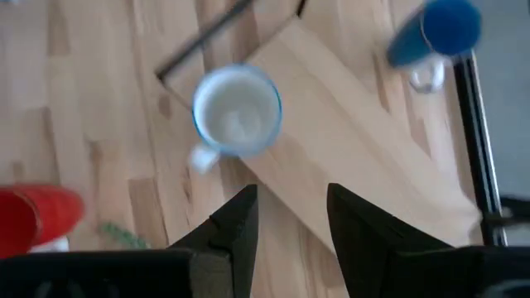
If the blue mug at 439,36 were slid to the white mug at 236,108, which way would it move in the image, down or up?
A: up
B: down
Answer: B: down
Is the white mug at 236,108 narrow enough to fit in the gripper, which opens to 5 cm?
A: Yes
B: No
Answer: B: No
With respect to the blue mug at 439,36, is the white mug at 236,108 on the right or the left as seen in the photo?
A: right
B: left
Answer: B: left
